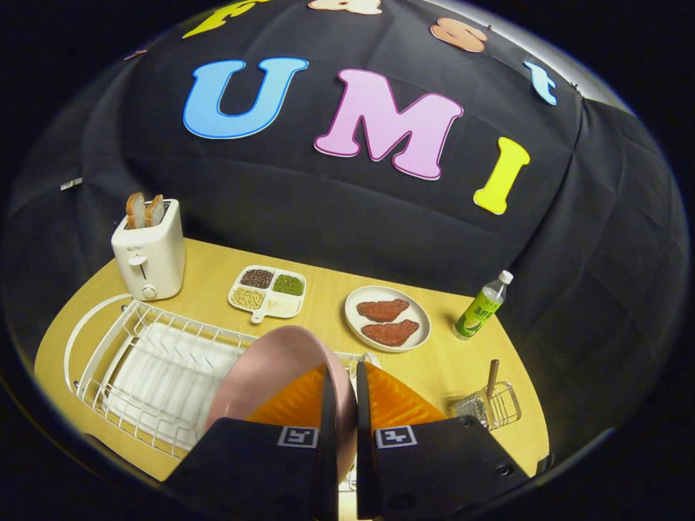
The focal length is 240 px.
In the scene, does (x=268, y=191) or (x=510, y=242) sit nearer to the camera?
(x=268, y=191)

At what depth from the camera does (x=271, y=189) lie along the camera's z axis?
0.55 meters

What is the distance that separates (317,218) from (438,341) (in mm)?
458

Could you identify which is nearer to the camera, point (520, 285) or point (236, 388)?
point (236, 388)

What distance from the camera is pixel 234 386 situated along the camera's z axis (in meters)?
0.20

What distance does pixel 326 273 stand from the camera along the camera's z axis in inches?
23.74

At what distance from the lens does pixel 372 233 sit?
2.142 feet

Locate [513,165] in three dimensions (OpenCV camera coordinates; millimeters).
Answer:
(535, -363, 566)

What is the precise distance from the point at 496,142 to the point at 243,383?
854 millimetres

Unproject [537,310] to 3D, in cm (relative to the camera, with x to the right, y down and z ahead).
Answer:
(78.4, 22.3, 72.1)

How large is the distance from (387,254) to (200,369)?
587 mm

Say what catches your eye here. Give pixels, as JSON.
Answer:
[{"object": "basket", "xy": [496, 409]}]

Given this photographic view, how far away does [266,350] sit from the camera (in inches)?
8.66

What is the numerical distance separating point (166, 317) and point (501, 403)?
709mm

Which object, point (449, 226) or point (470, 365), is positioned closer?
point (470, 365)

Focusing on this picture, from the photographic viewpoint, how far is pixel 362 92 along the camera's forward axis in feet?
1.39

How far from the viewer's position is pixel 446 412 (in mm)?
311

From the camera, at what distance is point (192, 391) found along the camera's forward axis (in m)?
0.24
